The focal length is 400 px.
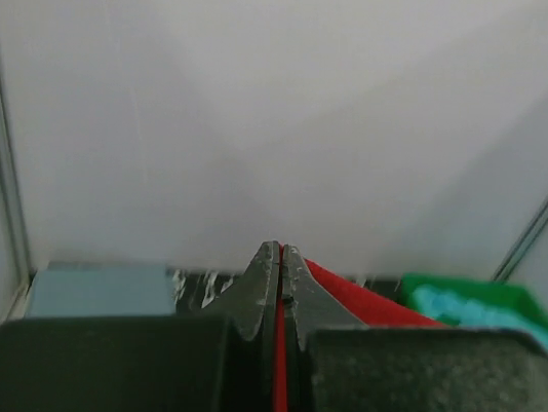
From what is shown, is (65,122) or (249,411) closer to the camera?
(249,411)

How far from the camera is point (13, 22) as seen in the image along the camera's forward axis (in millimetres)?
590

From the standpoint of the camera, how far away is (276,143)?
2.534 ft

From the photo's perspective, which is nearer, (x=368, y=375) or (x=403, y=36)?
(x=368, y=375)

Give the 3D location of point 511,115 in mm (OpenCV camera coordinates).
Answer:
(500, -190, 817)

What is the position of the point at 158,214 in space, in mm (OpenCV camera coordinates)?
(-235, 17, 826)

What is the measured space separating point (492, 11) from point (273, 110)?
1.387ft

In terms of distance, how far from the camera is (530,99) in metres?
0.801

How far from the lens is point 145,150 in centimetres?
73.8

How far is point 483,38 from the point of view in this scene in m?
0.711

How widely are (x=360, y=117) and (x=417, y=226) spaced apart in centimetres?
34.5

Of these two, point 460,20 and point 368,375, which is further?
point 460,20

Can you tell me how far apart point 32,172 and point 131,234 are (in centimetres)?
21.7

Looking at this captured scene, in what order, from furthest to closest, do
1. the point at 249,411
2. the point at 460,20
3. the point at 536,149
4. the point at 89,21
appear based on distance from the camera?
the point at 536,149
the point at 460,20
the point at 89,21
the point at 249,411

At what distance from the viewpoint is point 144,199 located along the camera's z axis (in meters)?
0.801

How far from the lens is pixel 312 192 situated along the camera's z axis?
85.4 cm

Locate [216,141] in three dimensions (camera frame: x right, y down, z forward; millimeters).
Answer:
(-107, -121, 750)

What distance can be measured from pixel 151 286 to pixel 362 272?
52.1 cm

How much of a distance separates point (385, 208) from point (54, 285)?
0.712 metres

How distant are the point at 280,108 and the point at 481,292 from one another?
2.444ft

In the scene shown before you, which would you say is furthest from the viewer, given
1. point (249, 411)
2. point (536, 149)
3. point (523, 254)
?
point (523, 254)

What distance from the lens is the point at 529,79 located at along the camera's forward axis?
77.4 centimetres

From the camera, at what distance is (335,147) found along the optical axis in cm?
79.7
